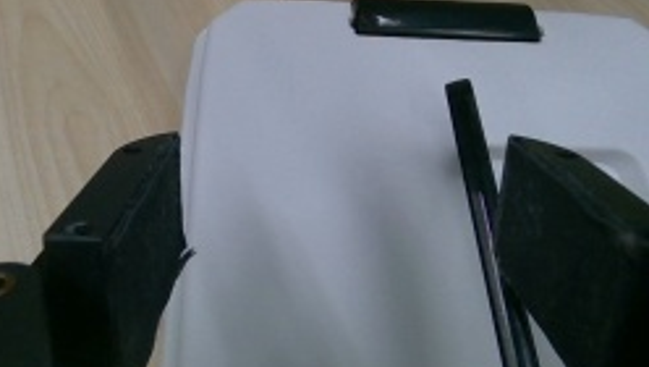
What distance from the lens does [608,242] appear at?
7.5 centimetres

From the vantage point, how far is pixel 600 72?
0.202 meters

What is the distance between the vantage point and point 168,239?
0.093 metres

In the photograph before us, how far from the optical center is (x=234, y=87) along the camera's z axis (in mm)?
179

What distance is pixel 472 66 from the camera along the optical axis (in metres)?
0.196

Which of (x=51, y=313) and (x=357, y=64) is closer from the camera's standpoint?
(x=51, y=313)

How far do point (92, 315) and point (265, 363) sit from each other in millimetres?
80

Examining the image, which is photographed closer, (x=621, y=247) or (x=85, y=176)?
(x=621, y=247)

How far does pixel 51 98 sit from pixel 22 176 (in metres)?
0.032

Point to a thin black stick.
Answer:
(482,197)

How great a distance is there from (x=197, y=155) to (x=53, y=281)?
10.1cm

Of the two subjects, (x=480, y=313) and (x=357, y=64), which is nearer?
(x=480, y=313)

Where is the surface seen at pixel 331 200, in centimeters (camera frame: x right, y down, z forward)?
(0.2, 0.5, 16.7)

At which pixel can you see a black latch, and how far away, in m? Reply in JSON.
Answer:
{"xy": [443, 19], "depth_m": 0.199}

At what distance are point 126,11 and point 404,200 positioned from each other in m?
0.137

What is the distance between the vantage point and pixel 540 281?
90 mm

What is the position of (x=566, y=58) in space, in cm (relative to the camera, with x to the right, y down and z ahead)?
(8.5, -4.4, 20.2)

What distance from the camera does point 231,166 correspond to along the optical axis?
0.167m

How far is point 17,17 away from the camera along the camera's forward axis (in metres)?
0.212
